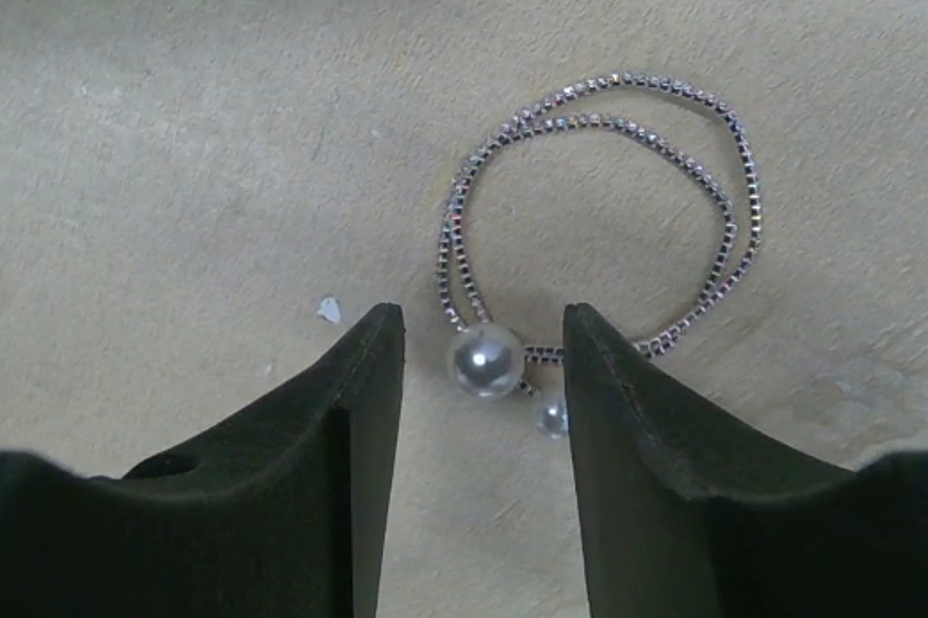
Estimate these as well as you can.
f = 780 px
Operator: Depth to the pearl at pixel x=483, y=348, please. Roughly is fine.
Robot: 16 centimeters
